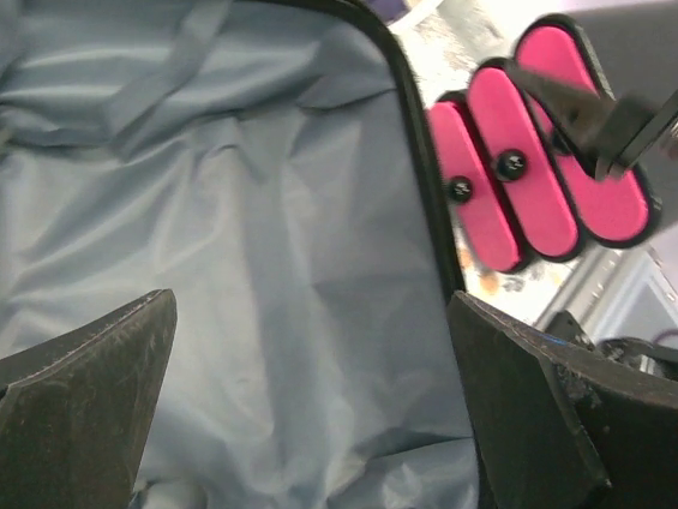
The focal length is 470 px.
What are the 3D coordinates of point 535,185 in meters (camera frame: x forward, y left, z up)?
(0.423, -0.174, 0.061)

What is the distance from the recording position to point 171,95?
13.08 inches

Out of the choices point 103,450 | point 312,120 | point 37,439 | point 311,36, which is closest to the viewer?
point 37,439

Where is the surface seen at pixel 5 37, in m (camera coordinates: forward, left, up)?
(0.277, 0.207, 0.134)

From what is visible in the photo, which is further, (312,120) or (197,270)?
(312,120)

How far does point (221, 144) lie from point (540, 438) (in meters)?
0.330

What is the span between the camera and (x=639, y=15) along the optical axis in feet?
1.319

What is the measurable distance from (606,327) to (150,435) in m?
0.522

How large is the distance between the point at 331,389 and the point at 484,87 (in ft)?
0.992

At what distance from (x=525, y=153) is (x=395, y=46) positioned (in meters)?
0.154

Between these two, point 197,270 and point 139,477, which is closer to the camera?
point 139,477

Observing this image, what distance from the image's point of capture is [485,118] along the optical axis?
44.3 centimetres

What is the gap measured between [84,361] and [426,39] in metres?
0.551

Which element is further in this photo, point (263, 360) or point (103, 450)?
point (263, 360)

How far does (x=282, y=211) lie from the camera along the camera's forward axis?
403 mm

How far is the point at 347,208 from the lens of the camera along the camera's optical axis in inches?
16.03

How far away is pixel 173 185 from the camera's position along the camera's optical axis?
352mm

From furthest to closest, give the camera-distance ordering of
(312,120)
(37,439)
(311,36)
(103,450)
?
1. (312,120)
2. (311,36)
3. (103,450)
4. (37,439)

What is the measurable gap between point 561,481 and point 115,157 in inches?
13.54

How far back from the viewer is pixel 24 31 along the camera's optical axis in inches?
11.17

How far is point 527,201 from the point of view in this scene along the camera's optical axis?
43.6 cm

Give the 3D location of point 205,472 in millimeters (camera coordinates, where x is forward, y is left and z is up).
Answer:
(319, 91, -149)

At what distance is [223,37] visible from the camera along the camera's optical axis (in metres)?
0.339
